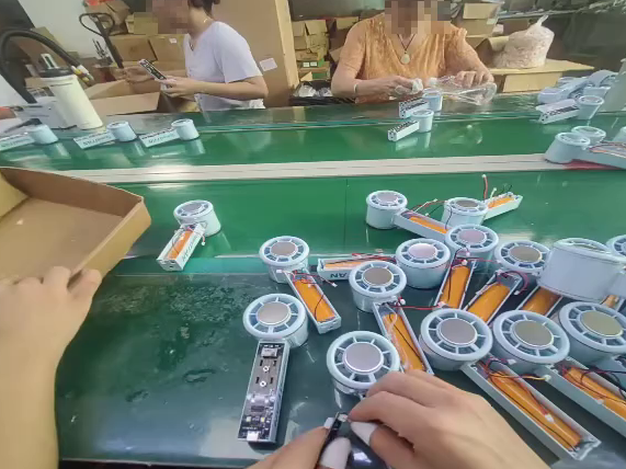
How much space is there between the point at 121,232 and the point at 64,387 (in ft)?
0.76

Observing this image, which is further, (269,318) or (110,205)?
(110,205)

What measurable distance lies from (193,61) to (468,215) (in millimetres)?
1468

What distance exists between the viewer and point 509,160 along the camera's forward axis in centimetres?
72.7

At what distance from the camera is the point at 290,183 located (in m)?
1.31

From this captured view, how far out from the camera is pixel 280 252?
1.355 feet

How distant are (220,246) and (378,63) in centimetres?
98.2

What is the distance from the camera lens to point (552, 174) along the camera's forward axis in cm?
73.3

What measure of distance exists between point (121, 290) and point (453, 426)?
43.1cm

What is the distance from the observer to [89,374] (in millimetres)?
363

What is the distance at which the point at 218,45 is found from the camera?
124.2 cm

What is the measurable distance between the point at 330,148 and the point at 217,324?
4.272 feet

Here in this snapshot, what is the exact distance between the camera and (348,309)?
1.369ft

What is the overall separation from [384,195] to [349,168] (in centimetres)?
69.0

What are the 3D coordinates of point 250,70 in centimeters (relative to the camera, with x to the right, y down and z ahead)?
(-23.0, -80.7, 129.7)

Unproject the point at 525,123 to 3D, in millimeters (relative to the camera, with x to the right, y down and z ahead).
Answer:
(829, -571, 1310)

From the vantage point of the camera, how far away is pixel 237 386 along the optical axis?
330 millimetres

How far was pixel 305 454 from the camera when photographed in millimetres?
219

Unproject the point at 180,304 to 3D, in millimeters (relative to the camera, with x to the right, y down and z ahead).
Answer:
(-159, 112, 429)
